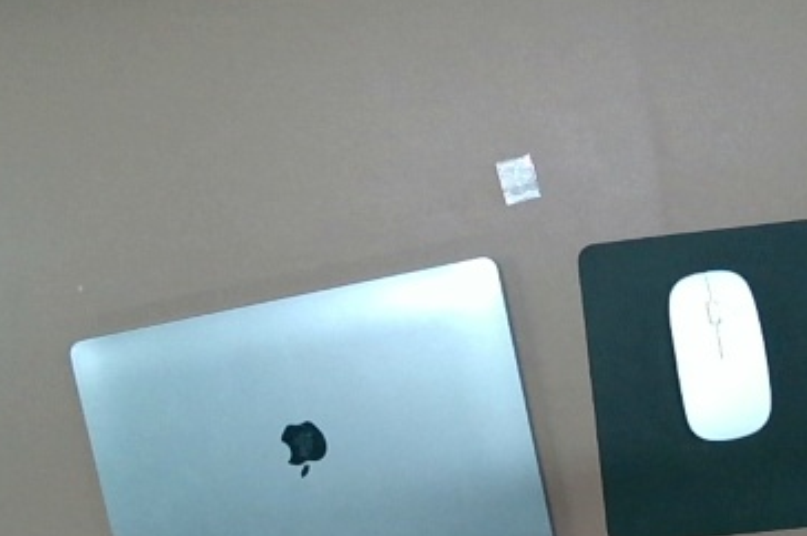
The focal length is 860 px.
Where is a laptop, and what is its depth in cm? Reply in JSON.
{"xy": [327, 444], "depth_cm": 58.6}
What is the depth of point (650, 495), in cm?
58.9
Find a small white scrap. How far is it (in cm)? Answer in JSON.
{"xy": [517, 171], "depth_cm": 57.5}
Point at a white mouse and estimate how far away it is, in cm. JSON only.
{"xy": [719, 348], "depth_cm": 57.7}
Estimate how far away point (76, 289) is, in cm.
59.5
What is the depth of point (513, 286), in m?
0.582
